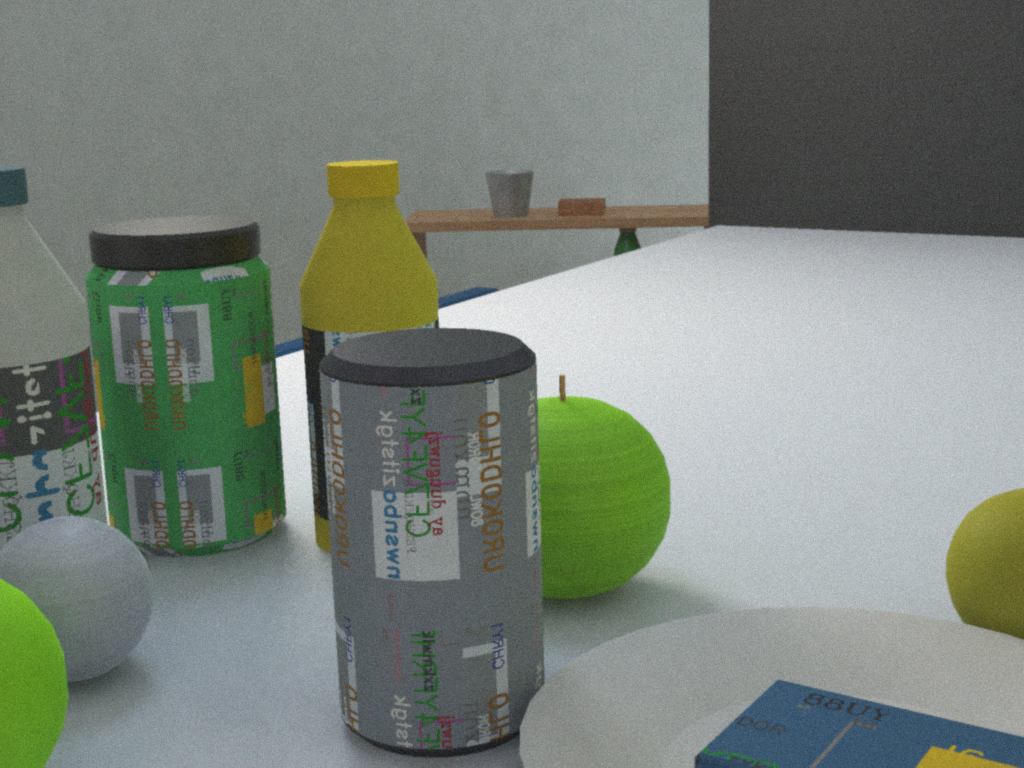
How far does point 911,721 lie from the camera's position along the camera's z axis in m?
0.265

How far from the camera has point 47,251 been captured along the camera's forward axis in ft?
1.750

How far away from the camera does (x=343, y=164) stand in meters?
0.587

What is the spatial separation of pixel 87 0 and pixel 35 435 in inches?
142.34

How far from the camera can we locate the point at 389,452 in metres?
0.405

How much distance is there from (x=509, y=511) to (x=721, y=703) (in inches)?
3.86

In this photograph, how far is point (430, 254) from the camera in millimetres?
4760

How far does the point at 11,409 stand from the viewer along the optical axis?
0.515 metres

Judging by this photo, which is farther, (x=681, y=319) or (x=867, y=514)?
(x=681, y=319)

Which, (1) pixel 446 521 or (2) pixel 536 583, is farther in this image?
(2) pixel 536 583

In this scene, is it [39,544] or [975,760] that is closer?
[975,760]

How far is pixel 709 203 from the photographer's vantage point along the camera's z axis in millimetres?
1671

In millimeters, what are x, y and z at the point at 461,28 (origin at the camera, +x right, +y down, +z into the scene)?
(-168, -1185, 4699)

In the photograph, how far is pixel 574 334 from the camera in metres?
1.059

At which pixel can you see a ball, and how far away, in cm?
[83,589], 46.4 cm

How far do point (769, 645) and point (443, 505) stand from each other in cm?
13.6

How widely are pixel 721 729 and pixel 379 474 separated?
13.3cm

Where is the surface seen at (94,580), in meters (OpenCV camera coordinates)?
(-0.138, 0.065, 0.466)
